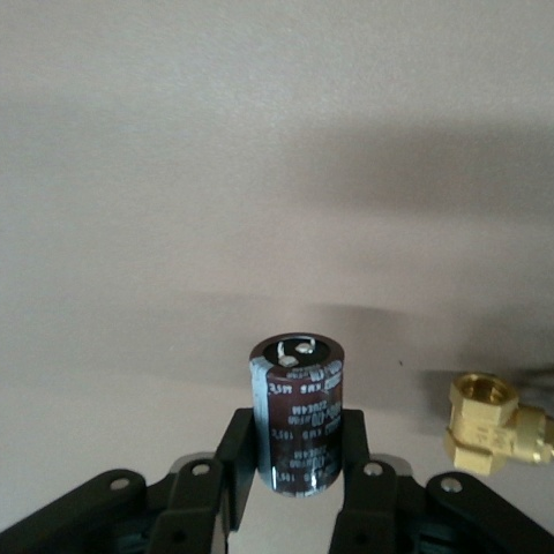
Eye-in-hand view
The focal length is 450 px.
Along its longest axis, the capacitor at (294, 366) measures 0.05 meters.
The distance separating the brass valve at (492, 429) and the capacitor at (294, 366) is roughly 0.09 meters.
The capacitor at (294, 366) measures 0.03 meters across.
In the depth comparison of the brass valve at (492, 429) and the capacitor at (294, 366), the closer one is the capacitor.
